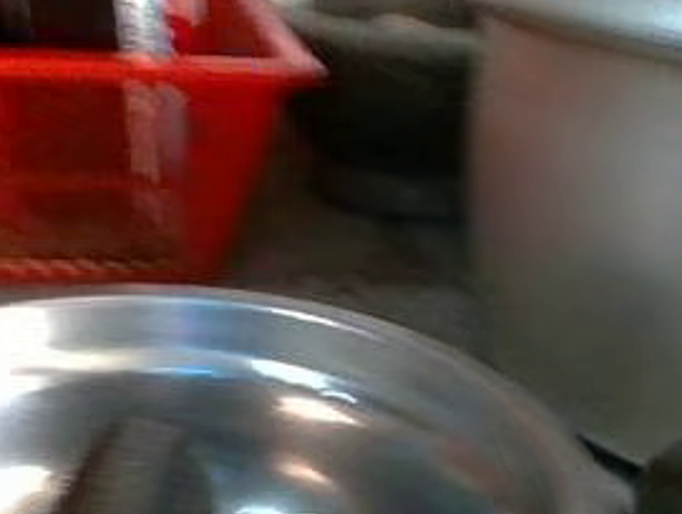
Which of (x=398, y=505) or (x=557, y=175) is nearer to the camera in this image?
(x=398, y=505)

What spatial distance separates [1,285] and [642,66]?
238mm

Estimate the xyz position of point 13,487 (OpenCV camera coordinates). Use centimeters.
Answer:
(-6.6, 4.7, 20.2)

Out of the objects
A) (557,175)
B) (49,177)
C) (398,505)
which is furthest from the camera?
(49,177)

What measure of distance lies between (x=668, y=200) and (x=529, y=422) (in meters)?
0.076

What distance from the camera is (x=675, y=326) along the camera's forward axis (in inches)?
9.76

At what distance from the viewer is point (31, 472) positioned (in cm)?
20.5

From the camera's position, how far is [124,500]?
0.079 m

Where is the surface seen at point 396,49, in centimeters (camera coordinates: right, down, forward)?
(2.3, -8.5, 43.5)

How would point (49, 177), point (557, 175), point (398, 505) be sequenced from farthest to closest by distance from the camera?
point (49, 177)
point (557, 175)
point (398, 505)

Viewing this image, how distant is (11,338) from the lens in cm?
21.1

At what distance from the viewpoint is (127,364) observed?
218 millimetres

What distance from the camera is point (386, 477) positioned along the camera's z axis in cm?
20.8

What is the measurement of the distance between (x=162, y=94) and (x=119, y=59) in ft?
0.055

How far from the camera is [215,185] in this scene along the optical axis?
357 millimetres

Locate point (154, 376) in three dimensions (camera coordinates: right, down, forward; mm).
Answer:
(-40, 26, 219)

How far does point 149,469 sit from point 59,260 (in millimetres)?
296

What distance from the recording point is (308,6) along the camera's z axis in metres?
0.542

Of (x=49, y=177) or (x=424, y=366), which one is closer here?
(x=424, y=366)

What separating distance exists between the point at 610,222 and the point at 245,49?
0.629 ft

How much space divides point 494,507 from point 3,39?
25.5cm

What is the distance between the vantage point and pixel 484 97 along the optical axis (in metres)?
0.289

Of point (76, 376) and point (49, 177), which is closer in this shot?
point (76, 376)
